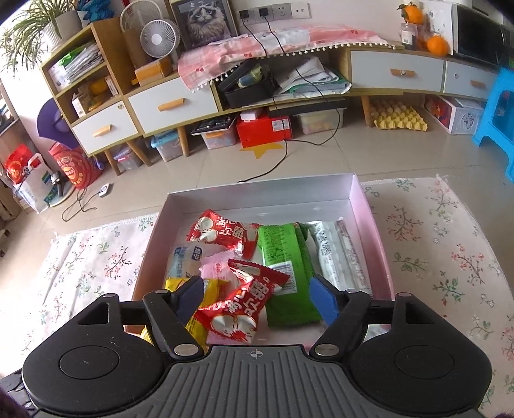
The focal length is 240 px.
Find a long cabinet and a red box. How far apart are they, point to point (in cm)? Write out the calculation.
Long cabinet: pixel (395, 74), depth ≈ 70.8 cm
Red box: pixel (263, 128), depth ≈ 94.8 cm
Offset in the image plane ≈ 56.6 cm
Depth offset = 94.8 − 70.8 = 24.0 cm
Distance = √(offset in the image plane² + depth offset²) = √(56.6² + 24.0²) = 61.5 cm
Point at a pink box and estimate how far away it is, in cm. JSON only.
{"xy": [257, 189], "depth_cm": 30.2}
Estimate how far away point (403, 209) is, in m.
0.275
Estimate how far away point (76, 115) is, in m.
0.847
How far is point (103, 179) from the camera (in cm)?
118.0
